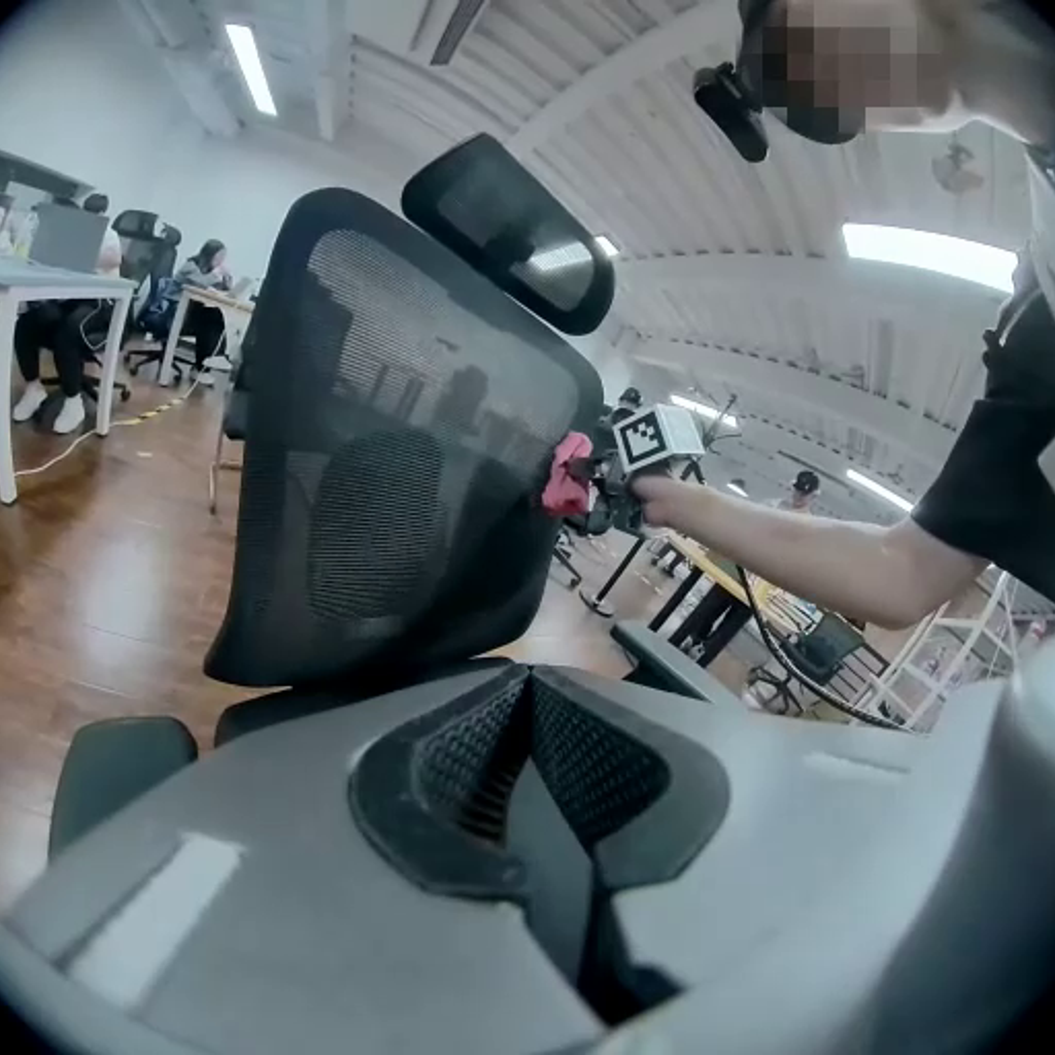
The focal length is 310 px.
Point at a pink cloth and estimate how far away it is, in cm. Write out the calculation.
Position in the image: (563, 495)
Edges: (565, 514), (569, 434)
Size in the image = sqrt((569 - 565)^2 + (514 - 434)^2) = 80 px
Actual size ≈ 12.5 cm
Distance = focal length * actual size / size in the image = 310 * 12.5 / 80 = 48.4 cm
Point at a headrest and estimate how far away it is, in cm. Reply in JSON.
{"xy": [571, 273], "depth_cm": 38.2}
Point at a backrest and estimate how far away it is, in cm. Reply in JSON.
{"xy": [411, 404], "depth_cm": 30.3}
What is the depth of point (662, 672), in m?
0.385
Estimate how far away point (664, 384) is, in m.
4.635
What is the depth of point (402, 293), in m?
0.265
